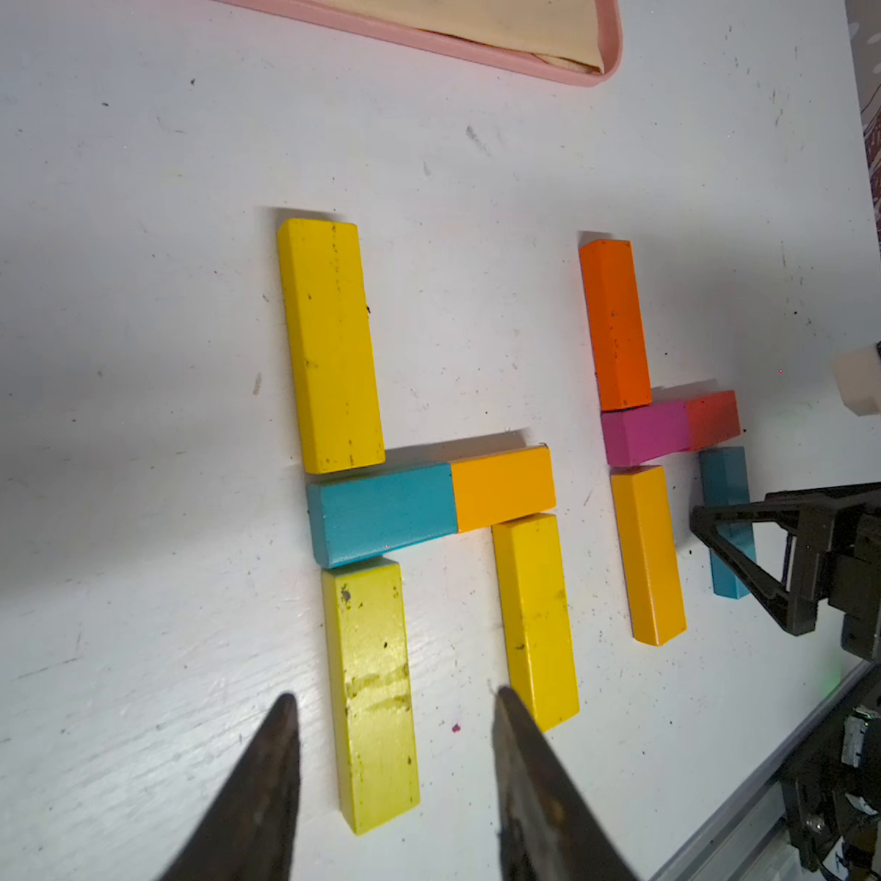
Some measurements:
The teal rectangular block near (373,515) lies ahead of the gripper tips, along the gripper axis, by 9.5 centimetres.
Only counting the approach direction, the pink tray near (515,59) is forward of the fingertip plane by 24.4 centimetres.
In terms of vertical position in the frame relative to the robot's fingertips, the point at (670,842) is further down.
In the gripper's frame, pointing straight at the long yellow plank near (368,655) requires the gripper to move down.
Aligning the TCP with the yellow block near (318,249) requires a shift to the left.
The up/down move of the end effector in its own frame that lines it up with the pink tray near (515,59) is 13.3 centimetres up.
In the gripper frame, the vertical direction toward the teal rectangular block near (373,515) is down.
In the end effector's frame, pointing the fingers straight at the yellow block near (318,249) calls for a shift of 2.8 centimetres left and 6.1 centimetres up.
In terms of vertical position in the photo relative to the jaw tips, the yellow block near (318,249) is further up.
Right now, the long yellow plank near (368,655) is 9.7 centimetres from the gripper tips.
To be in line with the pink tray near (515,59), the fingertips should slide 6.3 centimetres right.
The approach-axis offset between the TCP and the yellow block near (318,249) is 13.5 centimetres.
